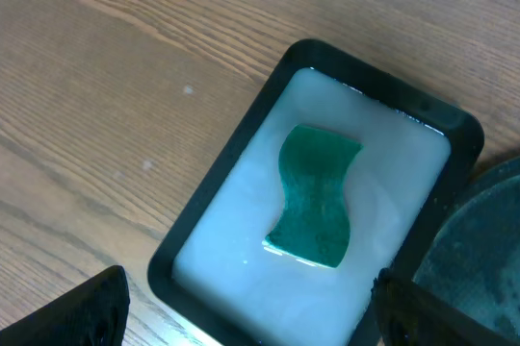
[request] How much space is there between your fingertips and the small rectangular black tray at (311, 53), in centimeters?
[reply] about 25.7 cm
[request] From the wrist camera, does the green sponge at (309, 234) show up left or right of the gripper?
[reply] right
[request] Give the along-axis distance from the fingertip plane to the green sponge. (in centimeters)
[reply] about 14.2 cm
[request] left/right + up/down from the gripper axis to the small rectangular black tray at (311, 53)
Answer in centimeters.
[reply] 5.7 cm to the right, then 4.4 cm up
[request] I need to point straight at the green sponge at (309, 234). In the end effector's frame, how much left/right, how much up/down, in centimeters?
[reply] 4.9 cm to the right, then 9.0 cm down
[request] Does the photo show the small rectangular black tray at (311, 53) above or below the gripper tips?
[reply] above
